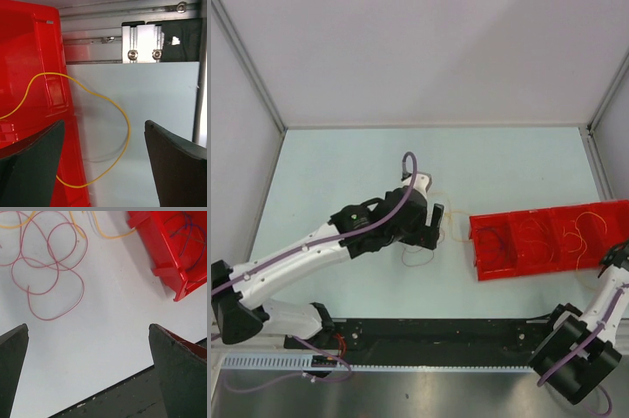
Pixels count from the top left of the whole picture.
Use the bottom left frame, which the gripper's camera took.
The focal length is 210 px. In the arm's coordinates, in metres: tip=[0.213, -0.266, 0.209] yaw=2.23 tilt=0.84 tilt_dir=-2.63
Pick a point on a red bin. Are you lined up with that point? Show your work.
Red bin: at (149, 211)
Where the gripper would land, going straight down: (69, 306)
Error right in the image ≈ 0.100 m
Error up in the image ≈ 0.129 m
Image right, in the arm's axes = (cos(yaw), sin(yaw)) = (cos(2.23), sin(2.23)) = (-0.612, 0.790)
Image up, in the arm's axes = (-sin(yaw), cos(yaw)) = (-0.790, -0.612)
Move = error right × image right + error up × image up = 0.100 × (-0.612, 0.790) + 0.129 × (-0.790, -0.612) = (-0.163, 0.000) m
Target = tip + move = (0.213, -0.266) + (-0.163, 0.000) = (0.050, -0.266) m
Distance to move = √((-0.163)² + 0.000²) = 0.163 m
Lined up (within 0.02 m)? 0.163 ≥ 0.02, so no
